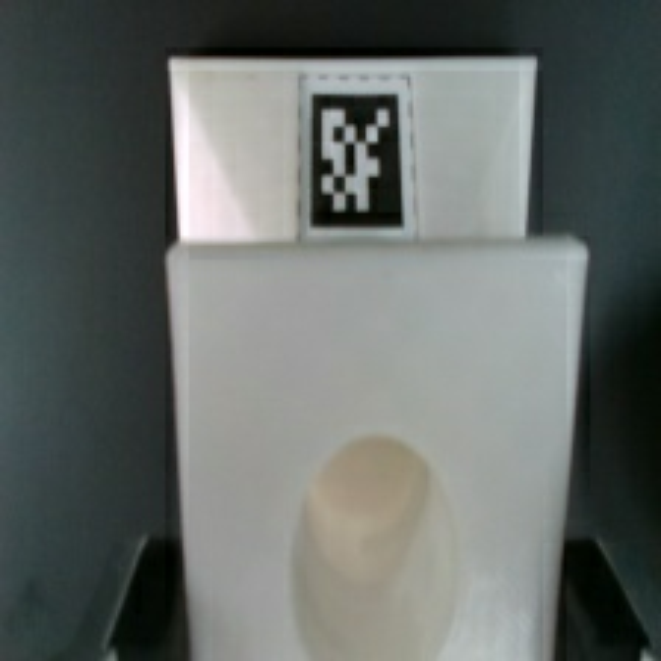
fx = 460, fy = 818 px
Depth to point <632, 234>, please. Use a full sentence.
From where the picture was taken, point <632, 234> is about 5.2 inches away.
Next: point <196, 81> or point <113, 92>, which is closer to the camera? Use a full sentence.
In the depth comparison of point <196, 81> and point <113, 92>, the closer one is point <196, 81>.
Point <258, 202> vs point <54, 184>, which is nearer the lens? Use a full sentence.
Between point <54, 184> and point <258, 202>, the nearer to the camera turns out to be point <258, 202>.
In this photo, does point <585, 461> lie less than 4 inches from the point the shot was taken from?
no
